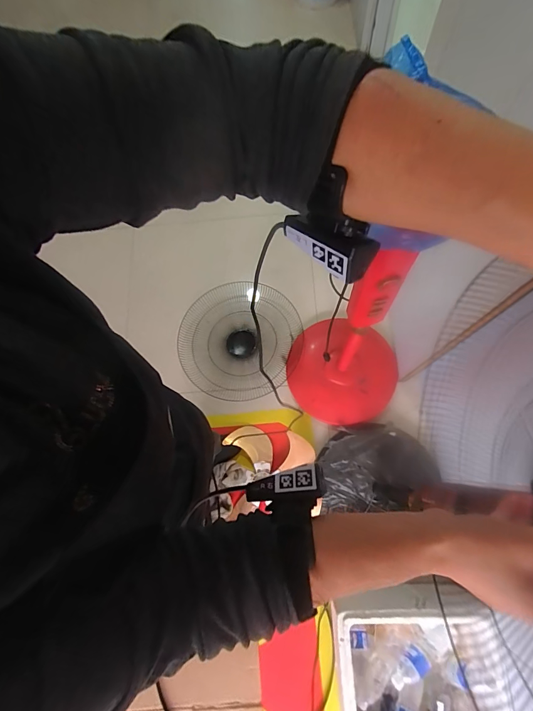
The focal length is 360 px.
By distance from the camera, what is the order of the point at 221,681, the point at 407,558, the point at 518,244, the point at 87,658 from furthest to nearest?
the point at 221,681
the point at 407,558
the point at 87,658
the point at 518,244

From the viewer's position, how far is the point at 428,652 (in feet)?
3.56

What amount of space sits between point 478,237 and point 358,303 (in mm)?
633

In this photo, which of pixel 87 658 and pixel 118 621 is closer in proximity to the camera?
pixel 87 658

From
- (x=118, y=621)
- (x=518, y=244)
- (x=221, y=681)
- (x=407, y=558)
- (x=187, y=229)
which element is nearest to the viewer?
(x=518, y=244)

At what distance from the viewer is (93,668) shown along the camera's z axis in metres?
0.20

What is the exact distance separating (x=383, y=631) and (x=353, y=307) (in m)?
1.08

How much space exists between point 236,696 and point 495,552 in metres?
1.37

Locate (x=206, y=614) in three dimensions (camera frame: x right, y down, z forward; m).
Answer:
(-0.042, 0.180, 0.249)

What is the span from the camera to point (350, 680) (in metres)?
0.96

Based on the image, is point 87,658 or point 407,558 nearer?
point 87,658

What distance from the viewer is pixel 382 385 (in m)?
1.33

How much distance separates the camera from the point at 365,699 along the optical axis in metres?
1.07

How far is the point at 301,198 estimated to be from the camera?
8.72 inches

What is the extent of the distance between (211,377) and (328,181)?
131.6cm

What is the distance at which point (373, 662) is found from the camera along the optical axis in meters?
1.14

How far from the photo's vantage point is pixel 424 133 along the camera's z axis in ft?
0.56

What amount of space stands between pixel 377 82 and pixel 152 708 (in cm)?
168.9

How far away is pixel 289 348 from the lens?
1.50 metres

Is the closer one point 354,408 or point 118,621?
point 118,621

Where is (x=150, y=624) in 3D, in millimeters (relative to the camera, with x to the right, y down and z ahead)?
(-74, 171, 228)

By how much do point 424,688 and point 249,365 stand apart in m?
1.20

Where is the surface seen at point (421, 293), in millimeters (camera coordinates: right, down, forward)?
(536, -214, 1242)
